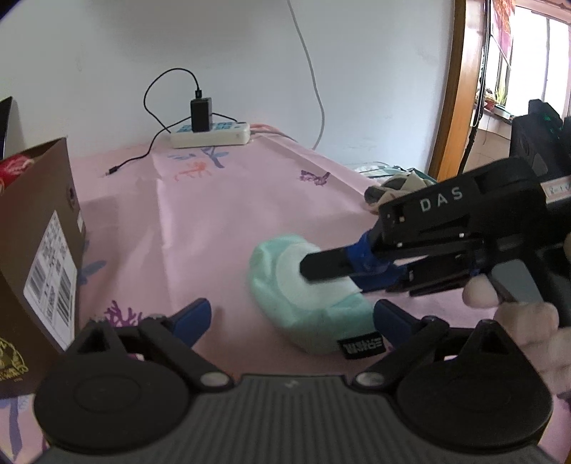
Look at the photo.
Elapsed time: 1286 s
Is the mint-green soft toy @ 303,296 further back in the scene than the point at 345,90?
Answer: no
Let me check the distance from the power strip @ 211,134 to the mint-green soft toy @ 303,296. Answer in cm.
Answer: 44.3cm
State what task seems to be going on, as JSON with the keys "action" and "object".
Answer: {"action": "grasping or handling with a robotic gripper", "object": "pale mint-green soft item"}
what depth is the power strip @ 211,134 at
Answer in cm.
Answer: 48.6cm
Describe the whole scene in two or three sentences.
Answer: A pink surface with a floral pattern stands against a plain pale wall, with a pale mint-green soft item near the middle and black gripper parts around it. A brown box with a barcode label is at the left, and a white power strip with a black plug and cable sits toward the back. A wooden frame and a bright opening are visible at the upper right.
distance from the point at 339,33 to the point at 166,138 in cm?
Answer: 58.4cm
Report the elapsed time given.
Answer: 1286 s
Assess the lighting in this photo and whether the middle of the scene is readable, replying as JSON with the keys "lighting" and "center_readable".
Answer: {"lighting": "bright indoor light, with a very bright area at the upper right", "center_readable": true}
